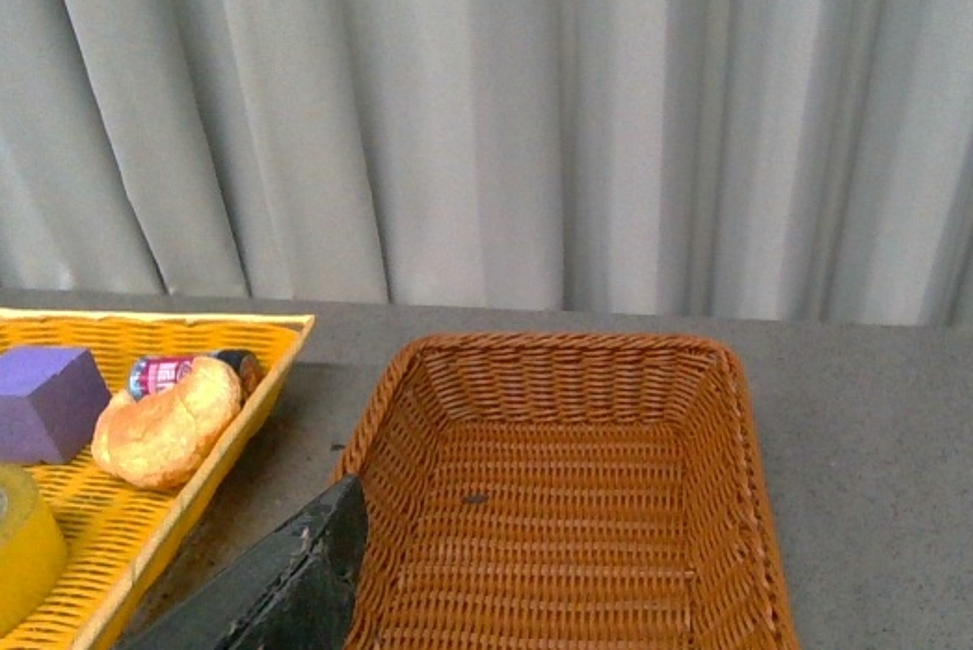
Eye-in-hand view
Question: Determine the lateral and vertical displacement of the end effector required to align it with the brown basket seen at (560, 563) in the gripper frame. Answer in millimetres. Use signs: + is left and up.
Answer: [+29, -264]

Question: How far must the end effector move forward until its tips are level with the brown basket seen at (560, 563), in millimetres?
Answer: 228

